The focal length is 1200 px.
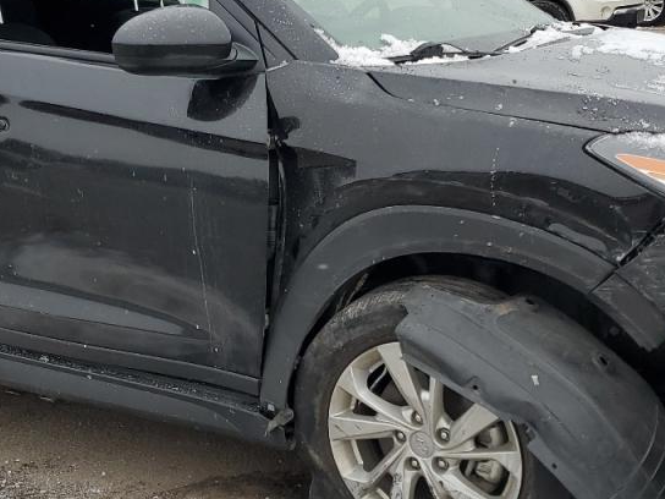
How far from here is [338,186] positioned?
9.43 feet

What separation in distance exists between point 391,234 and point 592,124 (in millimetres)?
514

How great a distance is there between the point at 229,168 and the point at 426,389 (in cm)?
73

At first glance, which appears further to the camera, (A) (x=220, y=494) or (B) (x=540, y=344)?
(A) (x=220, y=494)

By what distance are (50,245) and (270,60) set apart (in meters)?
0.83

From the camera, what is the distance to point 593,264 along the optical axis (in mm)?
2596

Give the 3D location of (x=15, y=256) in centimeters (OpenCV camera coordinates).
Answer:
(-90, 2, 333)

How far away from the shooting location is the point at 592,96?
2.77 meters

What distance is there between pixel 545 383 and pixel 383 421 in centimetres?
47

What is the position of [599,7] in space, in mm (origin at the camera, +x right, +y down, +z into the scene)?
(3356, -3044, 15291)

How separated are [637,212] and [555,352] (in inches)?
14.2

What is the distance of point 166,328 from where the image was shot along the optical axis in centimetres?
315

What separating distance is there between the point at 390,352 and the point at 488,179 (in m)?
0.48

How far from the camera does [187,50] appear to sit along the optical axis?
2878 mm

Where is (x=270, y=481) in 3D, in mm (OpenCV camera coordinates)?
(-183, 683, 3525)

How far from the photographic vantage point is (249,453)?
3743mm

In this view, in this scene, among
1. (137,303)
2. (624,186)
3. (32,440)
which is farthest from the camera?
(32,440)

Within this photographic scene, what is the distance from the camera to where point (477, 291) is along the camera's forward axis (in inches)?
110

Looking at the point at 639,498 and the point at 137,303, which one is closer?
the point at 639,498

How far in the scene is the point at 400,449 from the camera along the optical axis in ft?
9.57

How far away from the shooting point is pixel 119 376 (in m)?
3.27

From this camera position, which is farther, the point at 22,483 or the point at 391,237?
the point at 22,483

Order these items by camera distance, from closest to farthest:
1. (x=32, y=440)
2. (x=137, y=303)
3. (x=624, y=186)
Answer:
(x=624, y=186) → (x=137, y=303) → (x=32, y=440)
